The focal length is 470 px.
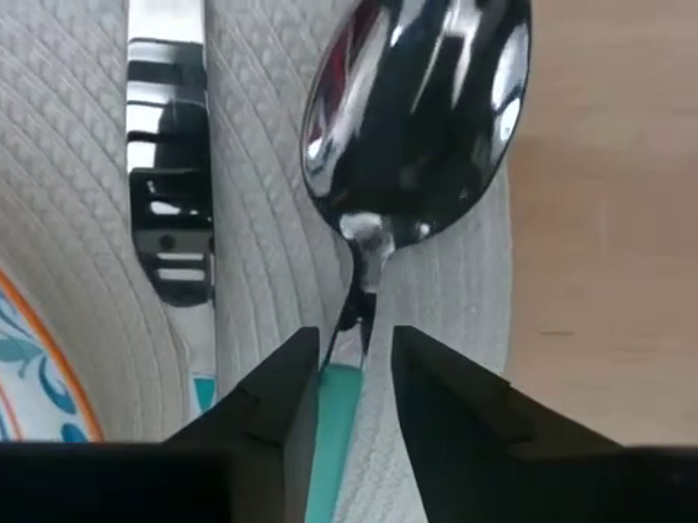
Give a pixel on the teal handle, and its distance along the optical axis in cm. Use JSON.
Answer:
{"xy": [336, 407], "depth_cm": 11.3}

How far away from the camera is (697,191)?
10.9 cm

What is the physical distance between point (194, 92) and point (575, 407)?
0.405ft

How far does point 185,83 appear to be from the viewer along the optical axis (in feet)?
0.287

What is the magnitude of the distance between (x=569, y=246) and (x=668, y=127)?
31mm

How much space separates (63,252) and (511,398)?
9.5 centimetres

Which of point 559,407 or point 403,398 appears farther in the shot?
point 559,407

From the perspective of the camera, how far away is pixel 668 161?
0.106 metres

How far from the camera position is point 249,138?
94mm

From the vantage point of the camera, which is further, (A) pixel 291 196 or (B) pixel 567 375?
(B) pixel 567 375

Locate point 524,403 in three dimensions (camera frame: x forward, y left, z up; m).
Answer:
(0.070, -0.025, -0.021)

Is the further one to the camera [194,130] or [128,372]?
[128,372]

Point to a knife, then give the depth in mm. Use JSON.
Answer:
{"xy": [165, 146], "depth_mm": 91}

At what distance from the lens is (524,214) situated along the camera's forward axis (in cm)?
10.8

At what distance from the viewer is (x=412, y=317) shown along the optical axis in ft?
0.370

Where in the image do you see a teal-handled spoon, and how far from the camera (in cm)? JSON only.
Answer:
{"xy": [415, 100], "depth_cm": 8.2}

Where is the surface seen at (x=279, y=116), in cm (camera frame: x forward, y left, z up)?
(9.3, 1.4, 2.9)

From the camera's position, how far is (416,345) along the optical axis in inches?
3.67

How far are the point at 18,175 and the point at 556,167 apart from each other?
114mm

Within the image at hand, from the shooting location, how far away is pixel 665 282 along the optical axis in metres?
0.118
